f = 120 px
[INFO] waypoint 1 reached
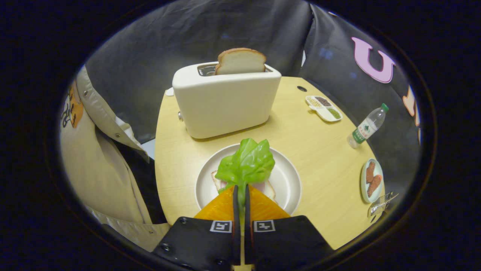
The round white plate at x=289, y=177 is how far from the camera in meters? 0.23 meters
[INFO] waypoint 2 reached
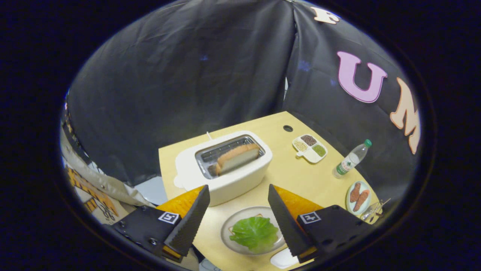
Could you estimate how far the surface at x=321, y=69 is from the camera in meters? 0.47 meters
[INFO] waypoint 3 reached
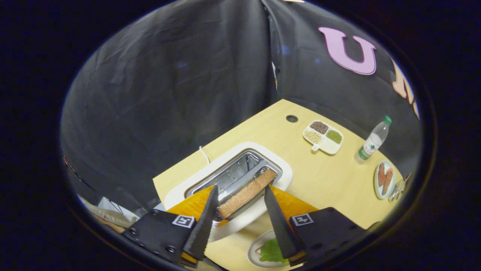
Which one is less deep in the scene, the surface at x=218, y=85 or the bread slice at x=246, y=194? the bread slice at x=246, y=194
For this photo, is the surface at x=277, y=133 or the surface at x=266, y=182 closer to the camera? the surface at x=266, y=182
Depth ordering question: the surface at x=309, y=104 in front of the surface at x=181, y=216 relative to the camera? nope
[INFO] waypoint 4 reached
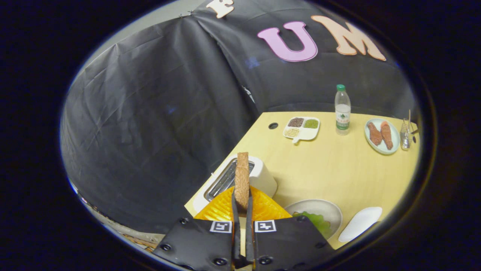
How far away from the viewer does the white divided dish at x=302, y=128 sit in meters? 0.50 meters
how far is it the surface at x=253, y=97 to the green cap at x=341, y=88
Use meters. 0.60 meters
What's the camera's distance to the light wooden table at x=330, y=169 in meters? 0.31 meters
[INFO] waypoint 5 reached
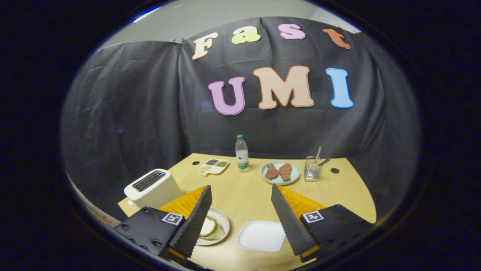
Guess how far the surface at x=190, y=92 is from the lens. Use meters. 0.89 meters
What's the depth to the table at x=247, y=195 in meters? 0.46 meters
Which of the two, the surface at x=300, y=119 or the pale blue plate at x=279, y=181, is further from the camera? the surface at x=300, y=119
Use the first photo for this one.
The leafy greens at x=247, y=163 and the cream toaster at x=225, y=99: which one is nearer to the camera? the leafy greens
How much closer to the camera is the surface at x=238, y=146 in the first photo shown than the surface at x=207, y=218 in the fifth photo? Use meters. 0.07 meters
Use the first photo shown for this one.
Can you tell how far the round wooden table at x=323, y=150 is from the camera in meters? 0.30 meters
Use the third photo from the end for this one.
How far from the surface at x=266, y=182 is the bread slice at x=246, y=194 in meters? 0.03 meters
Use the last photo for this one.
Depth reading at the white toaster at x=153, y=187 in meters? 0.30 meters
